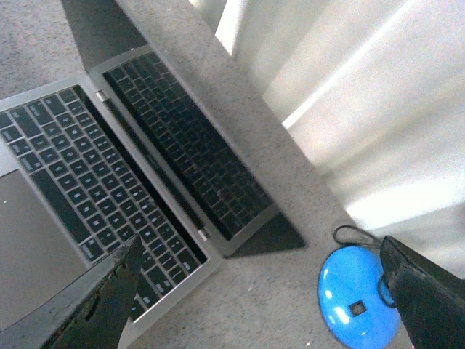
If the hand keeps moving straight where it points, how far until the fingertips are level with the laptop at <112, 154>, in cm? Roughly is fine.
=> Approximately 24 centimeters.
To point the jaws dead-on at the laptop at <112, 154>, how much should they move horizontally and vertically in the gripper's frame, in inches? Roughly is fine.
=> 6 inches to the left / 3 inches down.
